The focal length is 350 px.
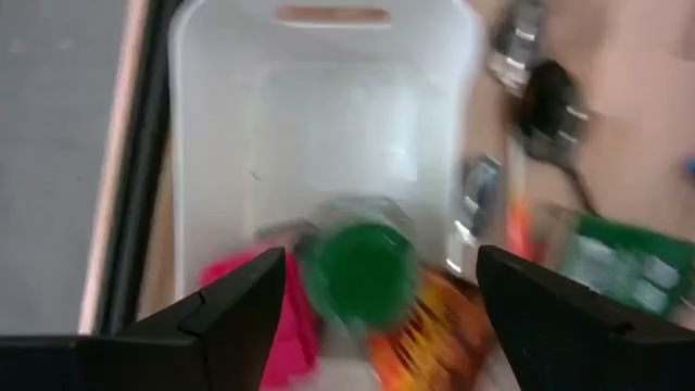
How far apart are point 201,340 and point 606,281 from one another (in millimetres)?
235

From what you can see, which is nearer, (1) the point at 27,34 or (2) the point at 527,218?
(2) the point at 527,218

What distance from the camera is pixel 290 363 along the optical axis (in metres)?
0.163

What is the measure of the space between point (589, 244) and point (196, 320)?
223mm

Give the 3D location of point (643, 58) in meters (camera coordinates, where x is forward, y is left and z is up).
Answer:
(0.227, -0.192, 0.092)

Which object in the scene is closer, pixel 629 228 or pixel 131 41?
pixel 629 228

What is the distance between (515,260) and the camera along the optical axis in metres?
0.093

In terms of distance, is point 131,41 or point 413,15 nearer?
point 413,15

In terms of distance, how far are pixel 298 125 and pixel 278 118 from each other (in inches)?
0.55

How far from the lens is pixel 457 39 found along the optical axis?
6.69 inches

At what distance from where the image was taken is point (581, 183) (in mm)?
234

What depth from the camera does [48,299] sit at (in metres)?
1.186

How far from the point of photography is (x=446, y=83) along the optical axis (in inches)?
9.01

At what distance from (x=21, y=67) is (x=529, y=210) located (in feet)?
5.115

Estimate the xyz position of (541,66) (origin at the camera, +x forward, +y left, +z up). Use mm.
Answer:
(205, -112, 78)

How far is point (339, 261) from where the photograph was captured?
0.136 meters

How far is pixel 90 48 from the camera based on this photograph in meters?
1.112
